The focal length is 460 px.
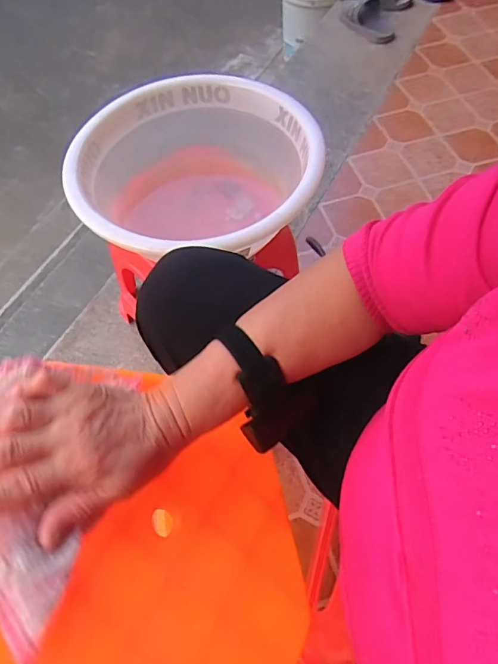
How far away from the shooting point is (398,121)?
137.0 centimetres

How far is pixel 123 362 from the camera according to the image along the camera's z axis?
102.0 centimetres

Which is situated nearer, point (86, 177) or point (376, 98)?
point (86, 177)

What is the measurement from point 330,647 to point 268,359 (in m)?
0.45

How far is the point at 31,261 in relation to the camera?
163.2 centimetres

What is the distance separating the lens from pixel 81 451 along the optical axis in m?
0.33

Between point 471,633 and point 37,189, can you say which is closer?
point 471,633

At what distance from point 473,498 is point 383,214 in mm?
1103

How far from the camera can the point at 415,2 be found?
1.72 metres

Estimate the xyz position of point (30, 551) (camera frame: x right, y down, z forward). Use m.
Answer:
(-0.144, 0.144, 0.301)

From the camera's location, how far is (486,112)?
138.2cm

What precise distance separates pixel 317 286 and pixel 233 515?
228 millimetres

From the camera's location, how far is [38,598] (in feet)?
0.94

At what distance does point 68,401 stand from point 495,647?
11.80 inches

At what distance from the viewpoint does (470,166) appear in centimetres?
125.4

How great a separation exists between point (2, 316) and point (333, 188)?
3.258ft

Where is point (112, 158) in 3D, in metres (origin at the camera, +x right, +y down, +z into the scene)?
(-0.239, -0.304, 0.798)

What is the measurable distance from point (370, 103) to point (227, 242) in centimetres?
110.5

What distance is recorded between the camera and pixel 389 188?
1.25m

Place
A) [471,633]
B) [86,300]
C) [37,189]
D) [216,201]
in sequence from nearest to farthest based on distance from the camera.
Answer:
[471,633] → [216,201] → [86,300] → [37,189]

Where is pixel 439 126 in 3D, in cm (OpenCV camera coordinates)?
(56.5, -61.1, 135.6)

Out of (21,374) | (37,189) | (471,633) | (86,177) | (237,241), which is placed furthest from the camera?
(37,189)

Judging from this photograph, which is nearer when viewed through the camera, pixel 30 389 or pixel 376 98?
pixel 30 389
